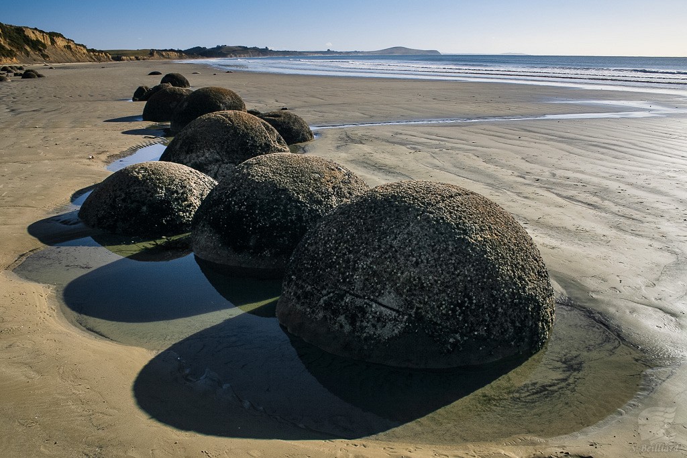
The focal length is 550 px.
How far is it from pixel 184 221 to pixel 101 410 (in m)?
3.46

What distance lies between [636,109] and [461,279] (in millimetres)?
18128

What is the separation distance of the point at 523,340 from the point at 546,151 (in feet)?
24.8

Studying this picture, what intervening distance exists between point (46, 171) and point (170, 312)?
5.55 metres

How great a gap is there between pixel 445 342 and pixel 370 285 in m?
0.60

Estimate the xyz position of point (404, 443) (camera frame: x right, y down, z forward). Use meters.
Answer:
(0.32, 1.14, 2.91)

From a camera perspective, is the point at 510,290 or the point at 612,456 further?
the point at 510,290

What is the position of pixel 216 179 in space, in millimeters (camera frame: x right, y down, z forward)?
(-1857, -725, 7965)

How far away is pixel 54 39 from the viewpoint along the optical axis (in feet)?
228

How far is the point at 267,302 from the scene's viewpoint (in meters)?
4.59

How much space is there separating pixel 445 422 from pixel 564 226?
3.80 m

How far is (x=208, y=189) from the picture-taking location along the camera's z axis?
6.68m

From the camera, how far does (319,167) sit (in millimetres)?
5410

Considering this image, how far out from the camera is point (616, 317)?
168 inches

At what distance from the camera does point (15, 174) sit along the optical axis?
8297mm

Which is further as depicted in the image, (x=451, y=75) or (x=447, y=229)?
(x=451, y=75)

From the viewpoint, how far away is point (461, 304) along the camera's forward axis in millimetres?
3465

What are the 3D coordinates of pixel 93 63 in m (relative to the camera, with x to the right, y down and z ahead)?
(-32.52, -21.56, 70.94)

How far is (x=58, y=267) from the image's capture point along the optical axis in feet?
17.3

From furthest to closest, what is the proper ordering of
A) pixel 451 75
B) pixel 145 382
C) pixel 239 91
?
pixel 451 75, pixel 239 91, pixel 145 382

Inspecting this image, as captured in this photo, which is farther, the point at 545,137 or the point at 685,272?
the point at 545,137

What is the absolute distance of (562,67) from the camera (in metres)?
63.3

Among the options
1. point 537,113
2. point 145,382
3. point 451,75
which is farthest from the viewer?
point 451,75
